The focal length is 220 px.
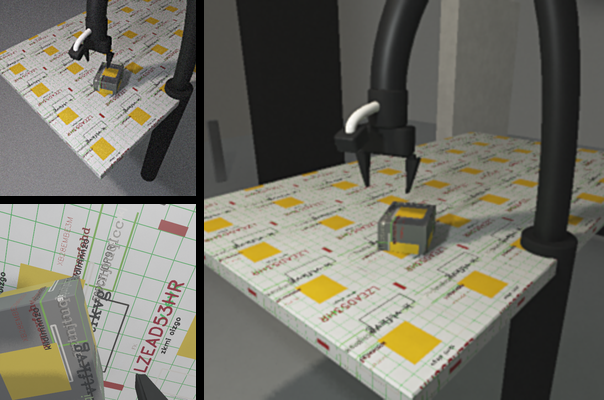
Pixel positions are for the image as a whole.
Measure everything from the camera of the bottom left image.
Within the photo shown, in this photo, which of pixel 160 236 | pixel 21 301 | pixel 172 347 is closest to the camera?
pixel 21 301

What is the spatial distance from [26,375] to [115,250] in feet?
0.385

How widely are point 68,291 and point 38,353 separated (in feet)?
0.159

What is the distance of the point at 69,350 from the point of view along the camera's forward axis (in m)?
0.149

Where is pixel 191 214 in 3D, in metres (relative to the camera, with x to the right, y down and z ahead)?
(0.071, -0.066, 0.168)

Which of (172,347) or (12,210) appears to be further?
(172,347)

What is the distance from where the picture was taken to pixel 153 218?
16.8cm

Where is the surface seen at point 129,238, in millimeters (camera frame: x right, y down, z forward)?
(25, -50, 173)

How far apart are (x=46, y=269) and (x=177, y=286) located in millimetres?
112

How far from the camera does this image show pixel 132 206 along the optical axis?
0.165 metres

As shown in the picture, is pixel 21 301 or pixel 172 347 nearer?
pixel 21 301

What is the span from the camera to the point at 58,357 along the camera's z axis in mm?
151

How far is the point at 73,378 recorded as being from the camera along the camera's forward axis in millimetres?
157

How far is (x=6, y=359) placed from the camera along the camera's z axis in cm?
15.0

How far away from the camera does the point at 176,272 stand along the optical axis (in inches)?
7.23

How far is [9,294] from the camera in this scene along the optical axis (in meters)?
0.173

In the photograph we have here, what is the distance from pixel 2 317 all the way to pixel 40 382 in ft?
0.185
